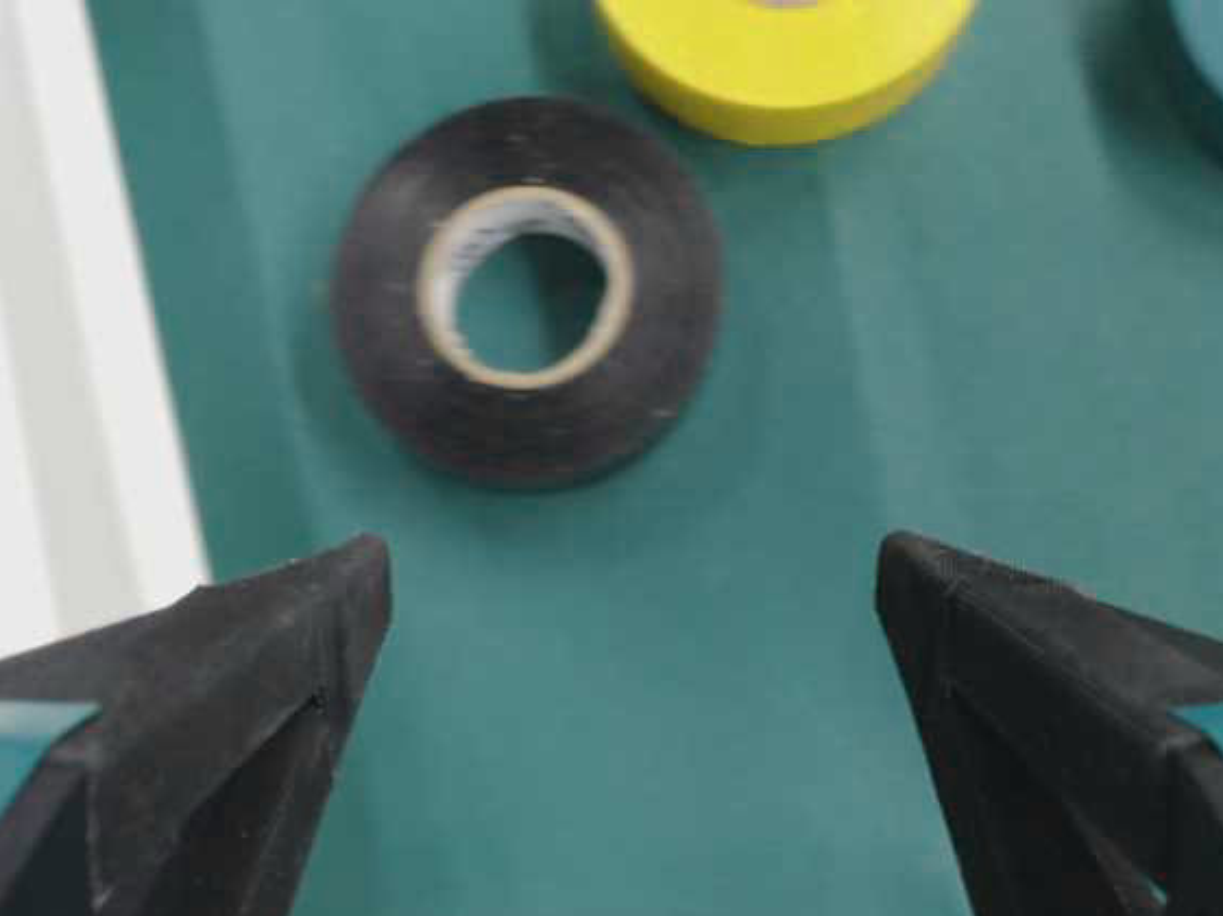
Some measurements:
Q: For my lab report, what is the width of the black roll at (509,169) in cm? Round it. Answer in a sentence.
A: I'd put it at 7 centimetres.
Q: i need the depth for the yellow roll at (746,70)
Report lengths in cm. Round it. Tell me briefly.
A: Approximately 25 centimetres.
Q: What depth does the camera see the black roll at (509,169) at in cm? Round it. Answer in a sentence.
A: It's about 25 centimetres away.
